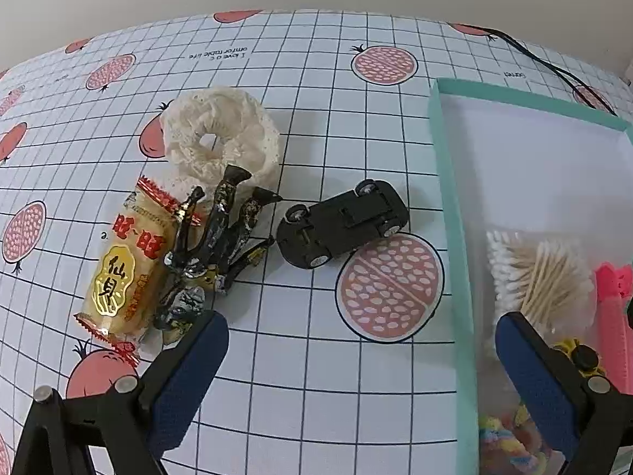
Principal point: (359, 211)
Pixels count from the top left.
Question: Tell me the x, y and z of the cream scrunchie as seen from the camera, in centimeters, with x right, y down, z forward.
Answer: (-7.4, -5.6, 21.2)

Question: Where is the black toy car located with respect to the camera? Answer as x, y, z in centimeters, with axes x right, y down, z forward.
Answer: (-0.9, 0.2, 18.4)

